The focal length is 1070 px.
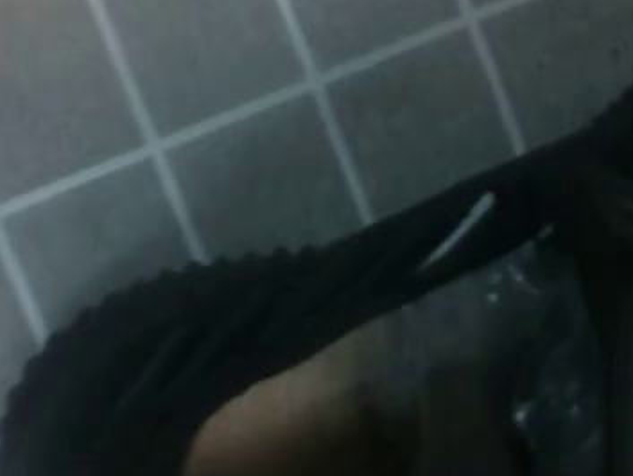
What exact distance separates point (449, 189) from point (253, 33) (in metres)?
0.06

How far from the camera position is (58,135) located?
0.783 ft

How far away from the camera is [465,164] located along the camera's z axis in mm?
253

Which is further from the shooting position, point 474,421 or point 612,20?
point 612,20

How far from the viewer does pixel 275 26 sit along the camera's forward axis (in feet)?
0.81

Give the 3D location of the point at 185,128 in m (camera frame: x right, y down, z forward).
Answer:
(-0.030, -0.025, 0.243)

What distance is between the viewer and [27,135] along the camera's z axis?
9.36 inches

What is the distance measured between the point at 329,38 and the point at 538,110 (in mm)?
52

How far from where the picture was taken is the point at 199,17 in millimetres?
243

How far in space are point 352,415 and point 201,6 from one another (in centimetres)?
9.8

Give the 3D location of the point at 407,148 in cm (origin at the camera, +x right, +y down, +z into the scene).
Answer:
(2.1, -2.1, 25.1)

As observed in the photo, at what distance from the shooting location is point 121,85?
240 millimetres

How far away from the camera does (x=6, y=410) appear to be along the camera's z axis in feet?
0.78

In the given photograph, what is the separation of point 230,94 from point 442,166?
5.2 centimetres

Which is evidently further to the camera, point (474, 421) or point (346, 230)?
point (346, 230)

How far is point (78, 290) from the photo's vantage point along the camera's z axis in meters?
0.24

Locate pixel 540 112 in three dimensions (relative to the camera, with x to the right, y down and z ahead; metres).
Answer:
(0.052, -0.029, 0.255)

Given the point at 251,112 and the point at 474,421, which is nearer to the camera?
the point at 474,421

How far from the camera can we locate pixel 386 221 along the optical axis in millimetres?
246

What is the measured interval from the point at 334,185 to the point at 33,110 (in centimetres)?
7.0

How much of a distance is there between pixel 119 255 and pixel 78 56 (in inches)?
1.79
